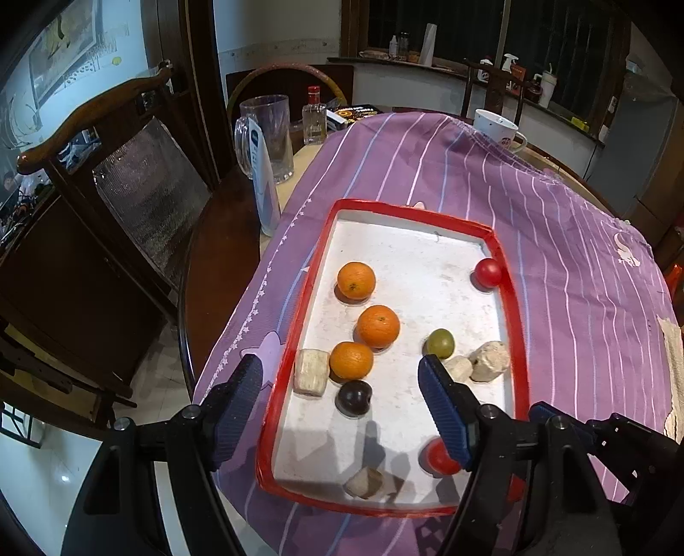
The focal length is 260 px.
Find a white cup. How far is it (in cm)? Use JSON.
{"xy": [496, 126], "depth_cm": 38.4}
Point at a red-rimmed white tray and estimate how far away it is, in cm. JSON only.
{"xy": [509, 282], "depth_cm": 23.5}
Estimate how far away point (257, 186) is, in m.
0.282
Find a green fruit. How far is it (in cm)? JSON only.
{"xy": [439, 342], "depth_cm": 20.4}
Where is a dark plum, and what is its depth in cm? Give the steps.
Position in the image: (354, 397)
Edge pixels: (335, 395), (370, 401)
Span in the image = sqrt((370 - 335)^2 + (401 - 395)^2) = 36 px
Actual span ≈ 2.6 cm
Depth = focal length * actual span / span in the image = 260 * 2.6 / 36 = 18.8 cm
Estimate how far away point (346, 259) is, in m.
0.280
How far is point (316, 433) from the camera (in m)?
0.180
